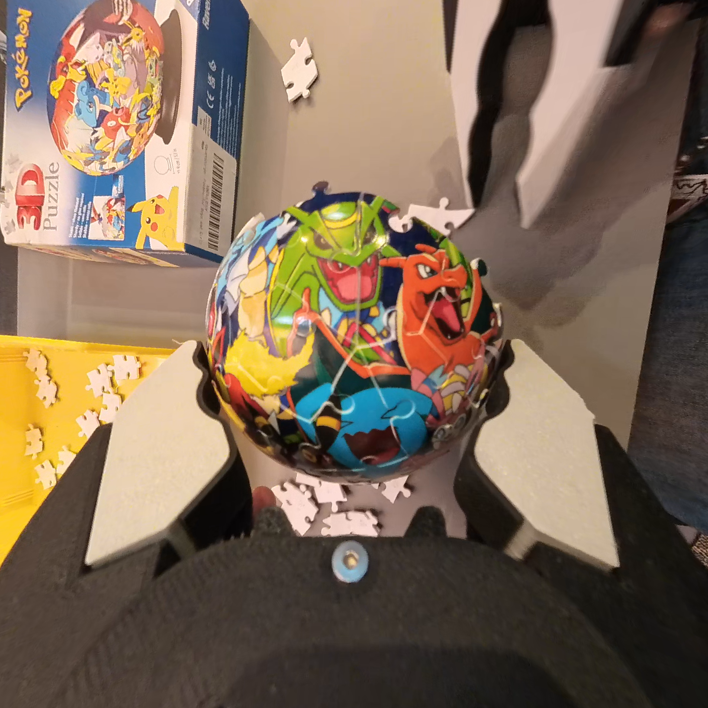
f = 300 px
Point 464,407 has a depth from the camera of 8.9 cm.
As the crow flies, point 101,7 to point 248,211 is 16.3 cm.
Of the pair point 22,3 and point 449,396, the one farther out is point 22,3.
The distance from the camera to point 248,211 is 24.0 cm.
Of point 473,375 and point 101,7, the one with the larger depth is point 101,7.
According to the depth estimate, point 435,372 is 7.9 cm from the camera.
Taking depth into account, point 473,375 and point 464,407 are 1.0 cm apart.
